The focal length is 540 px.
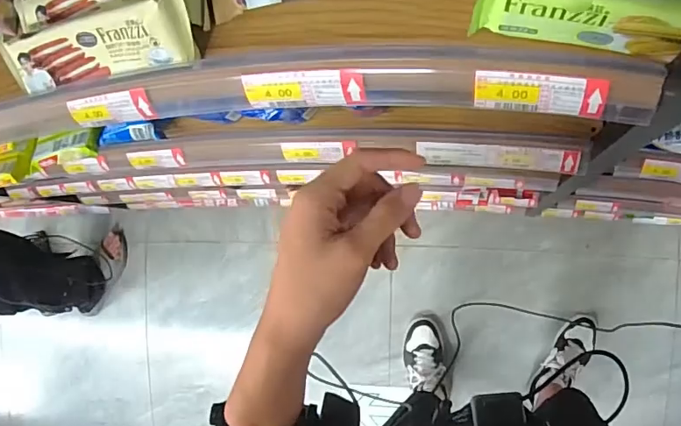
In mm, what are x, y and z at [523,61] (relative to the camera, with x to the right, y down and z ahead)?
(120, -109, 349)

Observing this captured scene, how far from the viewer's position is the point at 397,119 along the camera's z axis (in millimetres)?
609

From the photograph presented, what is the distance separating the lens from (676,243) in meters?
1.238

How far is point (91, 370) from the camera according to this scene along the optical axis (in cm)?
162.3

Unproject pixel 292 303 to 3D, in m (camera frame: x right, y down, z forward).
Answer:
(-0.031, 0.056, 0.343)

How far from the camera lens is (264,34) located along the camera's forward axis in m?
0.392

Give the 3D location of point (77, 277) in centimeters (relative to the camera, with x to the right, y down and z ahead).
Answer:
(-80.6, 15.0, 148.5)

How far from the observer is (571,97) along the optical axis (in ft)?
1.149

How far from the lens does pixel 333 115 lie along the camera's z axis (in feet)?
2.064

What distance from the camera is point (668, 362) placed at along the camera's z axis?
3.947 feet

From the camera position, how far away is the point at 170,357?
1637mm

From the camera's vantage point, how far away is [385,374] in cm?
139.9

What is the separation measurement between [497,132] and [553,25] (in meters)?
0.279
